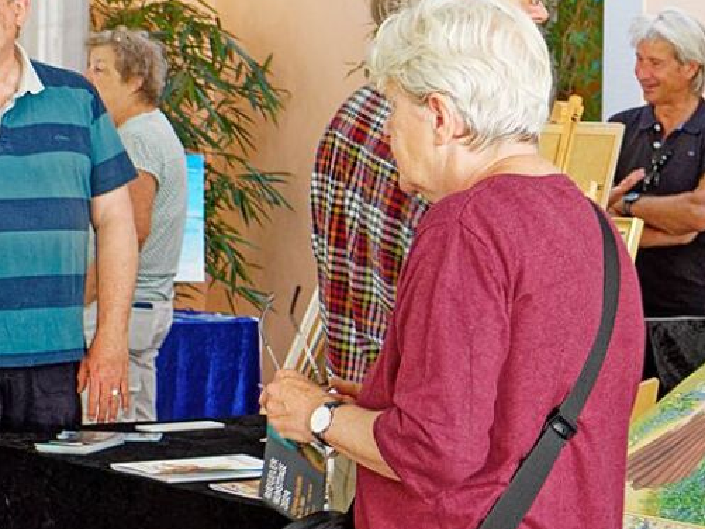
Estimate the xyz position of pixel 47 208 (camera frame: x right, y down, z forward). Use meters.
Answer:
(-0.61, -0.11, 3.96)

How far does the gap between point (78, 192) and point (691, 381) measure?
159 centimetres

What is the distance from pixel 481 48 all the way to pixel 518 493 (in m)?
0.46

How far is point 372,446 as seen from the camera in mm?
2106

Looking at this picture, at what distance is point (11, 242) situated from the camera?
3909 millimetres

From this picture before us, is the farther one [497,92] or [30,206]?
[30,206]

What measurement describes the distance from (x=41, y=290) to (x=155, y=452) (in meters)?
0.48

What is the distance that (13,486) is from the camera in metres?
3.66

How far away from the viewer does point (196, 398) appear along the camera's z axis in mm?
6581

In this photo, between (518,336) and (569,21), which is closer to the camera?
(518,336)

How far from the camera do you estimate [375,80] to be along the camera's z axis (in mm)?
2221

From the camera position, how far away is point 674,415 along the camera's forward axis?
279cm

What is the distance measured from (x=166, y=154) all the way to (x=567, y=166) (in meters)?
1.30

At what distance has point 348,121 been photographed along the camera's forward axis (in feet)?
9.05

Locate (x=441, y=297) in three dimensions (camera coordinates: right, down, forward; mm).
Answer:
(88, 33, 1998)

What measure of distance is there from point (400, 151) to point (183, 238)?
3.90 meters

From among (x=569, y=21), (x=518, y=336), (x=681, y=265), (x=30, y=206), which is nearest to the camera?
(x=518, y=336)

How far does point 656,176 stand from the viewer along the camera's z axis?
220 inches

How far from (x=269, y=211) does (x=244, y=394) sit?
8.93 feet

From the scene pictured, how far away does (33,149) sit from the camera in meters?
3.96

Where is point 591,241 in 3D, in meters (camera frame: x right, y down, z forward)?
(0.25, -0.02, 2.08)

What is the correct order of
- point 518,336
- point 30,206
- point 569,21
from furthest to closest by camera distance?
point 569,21 → point 30,206 → point 518,336

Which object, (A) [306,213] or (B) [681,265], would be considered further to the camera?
(A) [306,213]
